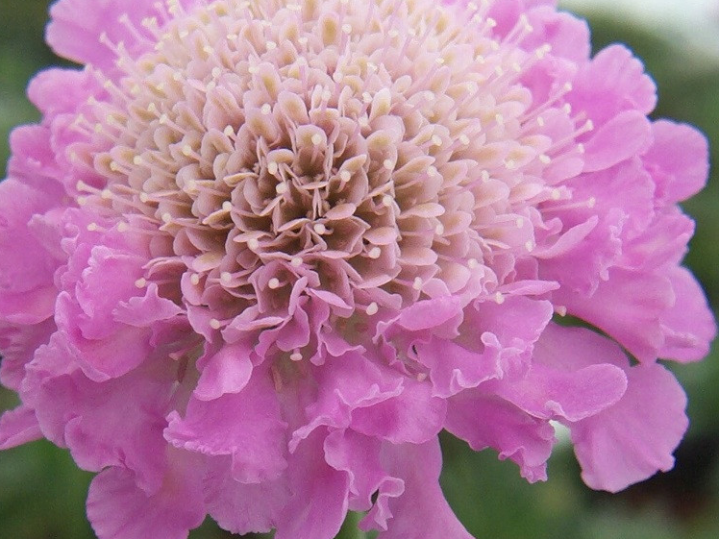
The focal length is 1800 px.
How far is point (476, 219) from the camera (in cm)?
12.0
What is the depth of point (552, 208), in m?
0.121
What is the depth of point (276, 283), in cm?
11.8
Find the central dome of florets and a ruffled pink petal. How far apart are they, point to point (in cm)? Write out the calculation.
Central dome of florets: pixel (322, 144), depth ≈ 11.9 cm
Ruffled pink petal: pixel (431, 527), depth ≈ 11.6 cm
Gap across the image ≈ 2.6 cm
Depth gap = 11.9 − 11.6 = 0.3 cm
Total distance = √(gap across the image² + depth gap²) = √(2.6² + 0.3²) = 2.6 cm
